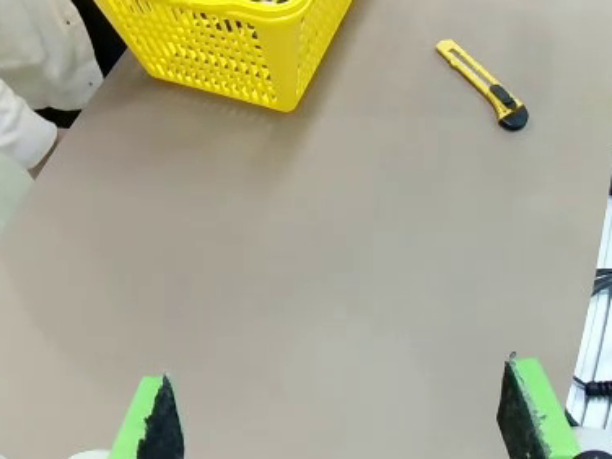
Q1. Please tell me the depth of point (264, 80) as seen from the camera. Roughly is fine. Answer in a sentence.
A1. From the viewpoint of this photo, point (264, 80) is 575 millimetres away.

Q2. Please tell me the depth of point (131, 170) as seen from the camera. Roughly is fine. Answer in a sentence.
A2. From the viewpoint of this photo, point (131, 170) is 617 millimetres away.

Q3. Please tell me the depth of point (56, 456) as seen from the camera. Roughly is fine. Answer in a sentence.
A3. From the viewpoint of this photo, point (56, 456) is 489 millimetres away.

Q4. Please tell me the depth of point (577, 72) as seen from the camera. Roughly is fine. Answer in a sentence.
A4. From the viewpoint of this photo, point (577, 72) is 640 millimetres away.

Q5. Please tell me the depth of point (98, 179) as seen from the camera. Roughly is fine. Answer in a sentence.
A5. From the viewpoint of this photo, point (98, 179) is 614 millimetres away.

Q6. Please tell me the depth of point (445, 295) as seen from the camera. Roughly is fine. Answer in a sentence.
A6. From the viewpoint of this photo, point (445, 295) is 535 millimetres away.

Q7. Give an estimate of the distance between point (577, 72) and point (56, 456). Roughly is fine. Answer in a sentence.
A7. Taking depth into account, point (577, 72) and point (56, 456) are 704 millimetres apart.

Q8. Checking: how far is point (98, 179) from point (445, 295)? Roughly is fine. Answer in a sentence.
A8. The Euclidean distance from point (98, 179) to point (445, 295) measures 382 millimetres.

